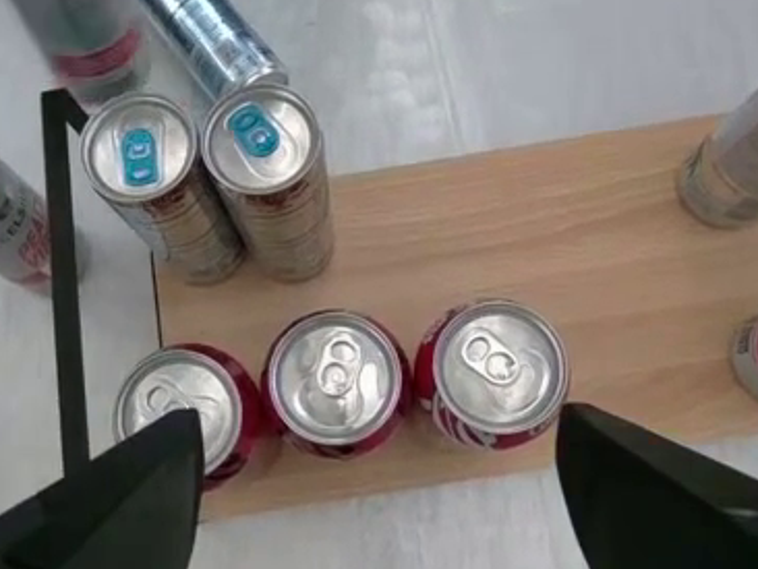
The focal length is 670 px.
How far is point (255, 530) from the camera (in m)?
0.43
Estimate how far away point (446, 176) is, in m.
0.42
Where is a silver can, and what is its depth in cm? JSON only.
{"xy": [148, 178], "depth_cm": 28.6}
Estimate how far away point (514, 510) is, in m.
0.42
